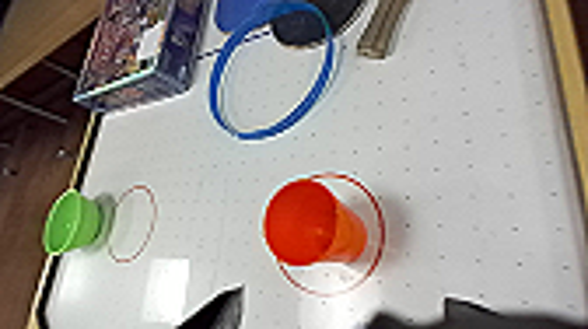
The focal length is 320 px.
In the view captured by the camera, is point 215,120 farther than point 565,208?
Yes

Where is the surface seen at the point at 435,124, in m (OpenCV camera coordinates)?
(0.134, -0.038, 0.297)

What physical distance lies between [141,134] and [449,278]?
21.08 inches

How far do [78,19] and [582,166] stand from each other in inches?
56.88

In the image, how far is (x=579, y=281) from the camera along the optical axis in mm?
209

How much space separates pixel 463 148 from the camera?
27.6 centimetres

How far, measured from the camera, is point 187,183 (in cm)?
46.6

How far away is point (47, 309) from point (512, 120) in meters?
0.75

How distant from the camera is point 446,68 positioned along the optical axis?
1.011 feet

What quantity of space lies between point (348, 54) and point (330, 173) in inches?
5.85

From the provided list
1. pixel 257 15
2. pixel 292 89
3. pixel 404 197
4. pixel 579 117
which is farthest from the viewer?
pixel 257 15

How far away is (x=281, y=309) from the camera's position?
322mm

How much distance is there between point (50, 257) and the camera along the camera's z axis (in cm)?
60.3

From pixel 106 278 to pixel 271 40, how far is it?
450 mm

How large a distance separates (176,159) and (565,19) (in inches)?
18.95

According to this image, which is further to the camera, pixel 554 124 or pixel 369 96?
pixel 369 96

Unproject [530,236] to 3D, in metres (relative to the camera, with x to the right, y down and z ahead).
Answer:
(0.174, 0.053, 0.232)

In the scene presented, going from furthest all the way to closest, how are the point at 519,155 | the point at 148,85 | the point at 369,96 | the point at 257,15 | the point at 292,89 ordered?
the point at 148,85
the point at 257,15
the point at 292,89
the point at 369,96
the point at 519,155

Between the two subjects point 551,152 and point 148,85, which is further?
point 148,85

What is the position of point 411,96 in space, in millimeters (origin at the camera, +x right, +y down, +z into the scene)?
(119, -69, 319)

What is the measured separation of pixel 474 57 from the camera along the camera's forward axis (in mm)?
296

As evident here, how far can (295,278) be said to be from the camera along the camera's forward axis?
0.33 meters

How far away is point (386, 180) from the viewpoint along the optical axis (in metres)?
0.30
